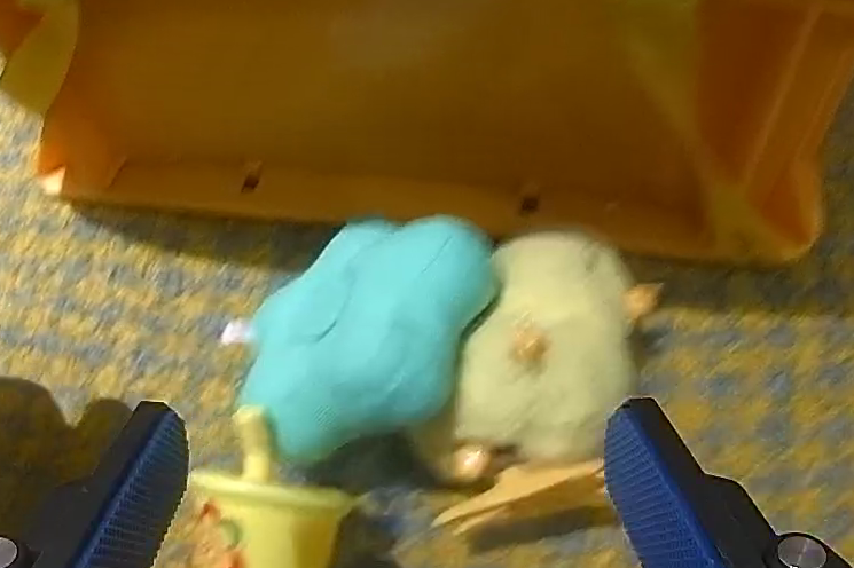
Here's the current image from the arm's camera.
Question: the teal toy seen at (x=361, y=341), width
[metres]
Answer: roughly 0.074 m

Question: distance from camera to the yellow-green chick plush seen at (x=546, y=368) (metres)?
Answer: 0.167 m or so.

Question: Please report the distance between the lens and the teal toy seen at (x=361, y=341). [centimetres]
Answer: Approximately 16.8 cm.

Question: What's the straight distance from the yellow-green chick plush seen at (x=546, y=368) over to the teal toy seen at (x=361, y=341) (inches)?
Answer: The distance is about 1.8 in.

